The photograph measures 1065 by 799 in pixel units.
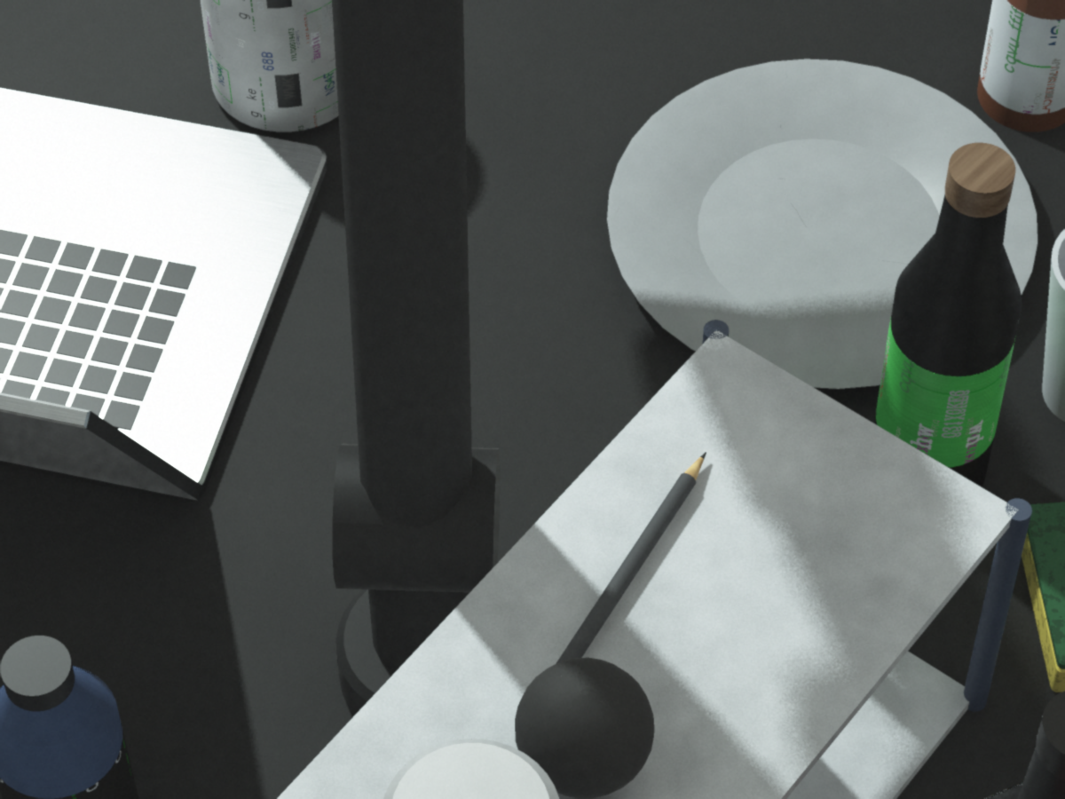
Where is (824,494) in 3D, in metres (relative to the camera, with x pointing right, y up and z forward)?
(0.129, -0.042, 1.275)

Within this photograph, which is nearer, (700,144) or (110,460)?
(110,460)

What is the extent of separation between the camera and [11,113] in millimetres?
1615

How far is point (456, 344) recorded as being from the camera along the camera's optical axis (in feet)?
3.95

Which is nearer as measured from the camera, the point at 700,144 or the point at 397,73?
the point at 397,73

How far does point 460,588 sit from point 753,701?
0.503 ft

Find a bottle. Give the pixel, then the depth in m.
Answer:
[59,728], 1.244 m

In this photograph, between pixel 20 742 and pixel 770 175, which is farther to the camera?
pixel 770 175

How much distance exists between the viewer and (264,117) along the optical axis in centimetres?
160.6

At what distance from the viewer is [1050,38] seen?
5.116 ft

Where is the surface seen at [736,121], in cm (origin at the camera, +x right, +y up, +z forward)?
(11.3, 15.5, 161.2)

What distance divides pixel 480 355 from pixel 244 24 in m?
0.22

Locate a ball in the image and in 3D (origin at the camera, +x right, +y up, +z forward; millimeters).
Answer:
(586, 726), at (21, -129, 1144)

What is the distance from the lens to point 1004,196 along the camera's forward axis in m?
1.30

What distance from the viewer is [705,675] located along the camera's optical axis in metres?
1.22

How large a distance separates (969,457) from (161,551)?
40.6 centimetres

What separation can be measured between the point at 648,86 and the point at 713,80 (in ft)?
0.13

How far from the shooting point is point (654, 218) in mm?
1568

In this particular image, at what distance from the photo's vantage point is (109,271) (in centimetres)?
154.6
